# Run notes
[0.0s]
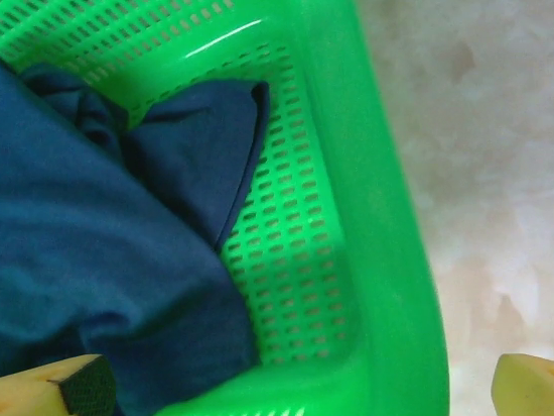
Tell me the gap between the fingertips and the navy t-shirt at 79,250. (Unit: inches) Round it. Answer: 6 in.
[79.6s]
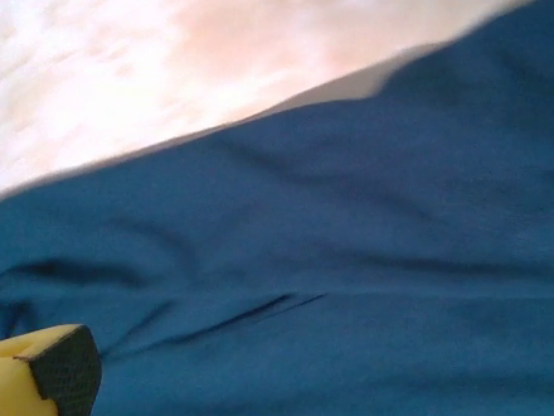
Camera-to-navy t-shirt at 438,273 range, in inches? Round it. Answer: 9 in.
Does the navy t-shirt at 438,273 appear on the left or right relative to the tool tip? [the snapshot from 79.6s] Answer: Right.
